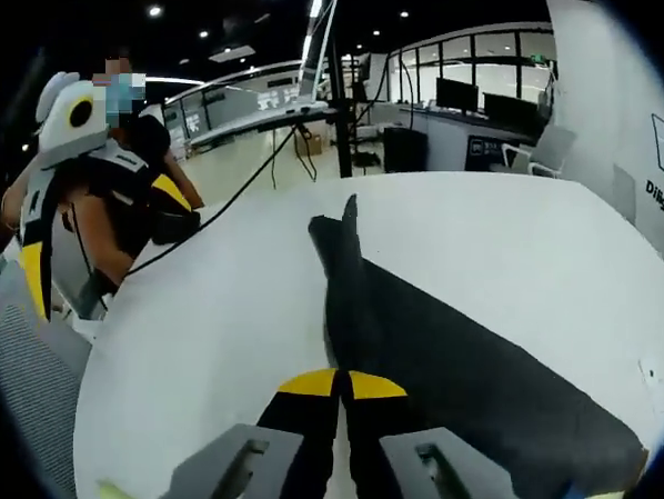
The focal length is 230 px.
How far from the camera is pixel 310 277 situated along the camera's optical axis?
0.199m

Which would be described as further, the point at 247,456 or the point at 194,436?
the point at 194,436

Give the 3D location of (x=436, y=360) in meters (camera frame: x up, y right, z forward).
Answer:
(-0.066, 0.063, 0.118)

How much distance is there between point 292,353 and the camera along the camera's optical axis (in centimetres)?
14.0

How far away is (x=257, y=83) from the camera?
15.515ft

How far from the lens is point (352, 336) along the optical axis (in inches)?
5.70

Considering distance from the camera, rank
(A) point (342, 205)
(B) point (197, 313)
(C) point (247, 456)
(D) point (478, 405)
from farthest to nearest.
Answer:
(A) point (342, 205) > (B) point (197, 313) > (D) point (478, 405) > (C) point (247, 456)

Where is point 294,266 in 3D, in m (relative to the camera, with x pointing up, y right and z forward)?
(-0.015, -0.034, 0.213)

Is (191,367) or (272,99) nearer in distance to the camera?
(191,367)

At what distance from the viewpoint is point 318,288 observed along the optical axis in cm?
18.8

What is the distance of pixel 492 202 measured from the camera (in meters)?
0.293

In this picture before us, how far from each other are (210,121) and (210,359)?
658.9 cm

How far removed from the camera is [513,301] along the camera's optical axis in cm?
14.9

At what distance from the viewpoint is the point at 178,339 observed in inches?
5.95

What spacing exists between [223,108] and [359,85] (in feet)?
14.273

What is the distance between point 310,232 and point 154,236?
9.71 inches

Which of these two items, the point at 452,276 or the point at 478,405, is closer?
the point at 478,405

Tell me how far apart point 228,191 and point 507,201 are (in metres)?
2.884

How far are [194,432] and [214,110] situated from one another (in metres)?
6.620

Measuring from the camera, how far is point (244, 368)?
0.434 ft

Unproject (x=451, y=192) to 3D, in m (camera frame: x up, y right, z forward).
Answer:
(0.090, 0.183, 0.322)

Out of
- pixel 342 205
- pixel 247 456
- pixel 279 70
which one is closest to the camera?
pixel 247 456

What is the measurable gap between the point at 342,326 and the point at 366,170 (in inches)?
107.83
